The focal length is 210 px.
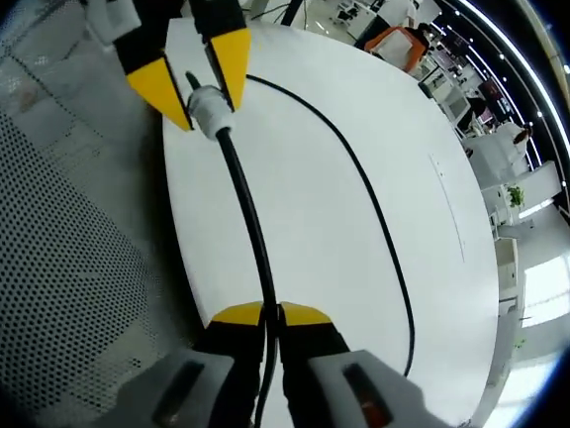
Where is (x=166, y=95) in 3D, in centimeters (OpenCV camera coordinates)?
(-5.7, -5.7, 7.8)

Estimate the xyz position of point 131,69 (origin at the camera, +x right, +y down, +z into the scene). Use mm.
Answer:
(-71, -67, 59)

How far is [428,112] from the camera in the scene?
1.926 feet

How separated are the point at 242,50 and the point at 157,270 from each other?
17.8 cm

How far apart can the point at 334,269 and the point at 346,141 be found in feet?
0.630

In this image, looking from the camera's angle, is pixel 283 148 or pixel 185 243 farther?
pixel 283 148

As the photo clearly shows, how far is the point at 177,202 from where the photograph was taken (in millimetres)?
177

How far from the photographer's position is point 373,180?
294mm

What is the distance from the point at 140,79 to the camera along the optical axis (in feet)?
0.214

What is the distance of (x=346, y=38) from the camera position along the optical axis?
2.574 meters

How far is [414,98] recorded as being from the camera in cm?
55.6

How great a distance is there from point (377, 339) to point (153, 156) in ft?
1.132

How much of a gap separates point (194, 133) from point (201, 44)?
21.4 cm

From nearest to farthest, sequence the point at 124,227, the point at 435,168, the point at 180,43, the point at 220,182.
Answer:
the point at 124,227 < the point at 220,182 < the point at 180,43 < the point at 435,168

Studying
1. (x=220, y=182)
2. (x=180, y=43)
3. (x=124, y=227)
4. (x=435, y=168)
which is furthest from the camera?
(x=435, y=168)

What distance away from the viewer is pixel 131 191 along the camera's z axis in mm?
161

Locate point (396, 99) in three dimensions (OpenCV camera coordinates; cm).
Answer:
(31.5, -31.7, 46.1)

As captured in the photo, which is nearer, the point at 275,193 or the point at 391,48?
the point at 275,193

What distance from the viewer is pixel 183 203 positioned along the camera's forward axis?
7.04 inches

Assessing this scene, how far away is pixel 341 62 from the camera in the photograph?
402mm

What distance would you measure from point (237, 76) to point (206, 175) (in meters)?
0.125

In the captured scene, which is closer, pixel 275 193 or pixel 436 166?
pixel 275 193

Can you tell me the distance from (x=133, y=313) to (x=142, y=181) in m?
0.126
